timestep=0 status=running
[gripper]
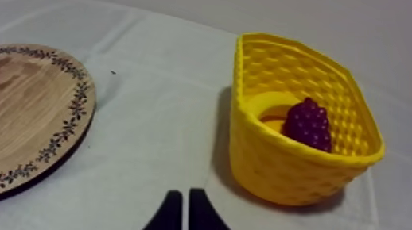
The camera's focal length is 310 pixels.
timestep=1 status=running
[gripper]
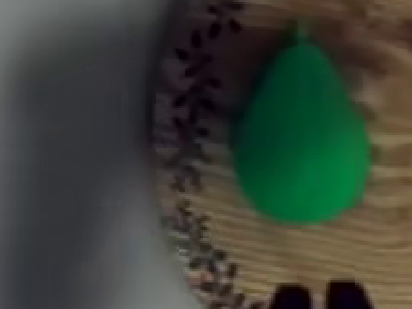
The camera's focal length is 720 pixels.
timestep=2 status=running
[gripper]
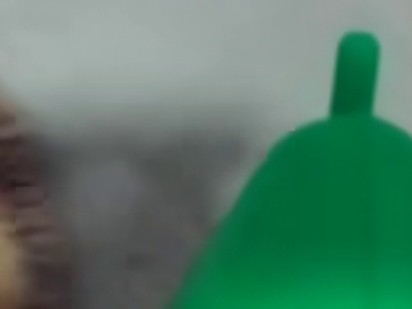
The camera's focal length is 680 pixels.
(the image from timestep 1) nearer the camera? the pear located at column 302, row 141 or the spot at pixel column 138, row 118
the pear located at column 302, row 141
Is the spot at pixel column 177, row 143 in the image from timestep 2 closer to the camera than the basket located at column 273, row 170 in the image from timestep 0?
nope
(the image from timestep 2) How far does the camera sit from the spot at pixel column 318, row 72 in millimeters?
around 408 mm
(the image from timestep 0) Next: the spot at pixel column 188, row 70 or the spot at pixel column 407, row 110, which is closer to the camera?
the spot at pixel column 188, row 70
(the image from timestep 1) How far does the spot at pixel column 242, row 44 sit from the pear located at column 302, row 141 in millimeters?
around 66 mm
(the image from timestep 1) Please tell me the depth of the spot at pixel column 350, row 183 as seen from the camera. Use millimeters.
around 302 mm
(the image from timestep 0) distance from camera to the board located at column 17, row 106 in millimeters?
around 348 mm
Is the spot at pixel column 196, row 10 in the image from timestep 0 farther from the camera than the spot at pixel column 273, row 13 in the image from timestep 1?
yep
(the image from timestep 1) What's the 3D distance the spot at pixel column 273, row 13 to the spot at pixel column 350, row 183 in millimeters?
around 93 mm
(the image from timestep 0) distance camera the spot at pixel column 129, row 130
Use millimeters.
around 367 mm
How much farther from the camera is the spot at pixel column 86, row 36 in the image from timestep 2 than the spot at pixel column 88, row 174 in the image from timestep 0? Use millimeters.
78 mm
